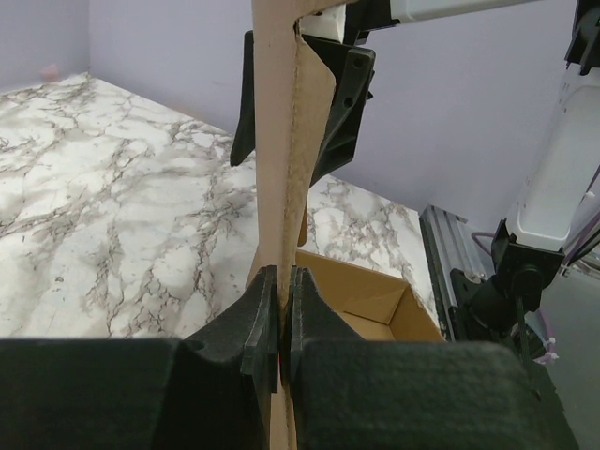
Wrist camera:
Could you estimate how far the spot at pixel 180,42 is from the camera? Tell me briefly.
It's roughly 679 mm from the lens.
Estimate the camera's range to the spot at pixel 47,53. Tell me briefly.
That's 616 mm.
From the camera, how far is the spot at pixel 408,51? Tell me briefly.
The camera is 628 mm from the spot at pixel 408,51.
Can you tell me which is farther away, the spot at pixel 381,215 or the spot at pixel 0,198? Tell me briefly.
The spot at pixel 381,215 is the more distant one.
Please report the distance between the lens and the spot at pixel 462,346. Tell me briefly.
That's 34 mm.
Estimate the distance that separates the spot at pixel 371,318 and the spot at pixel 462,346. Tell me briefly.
Close to 409 mm.
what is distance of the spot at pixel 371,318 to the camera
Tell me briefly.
Depth: 427 mm.
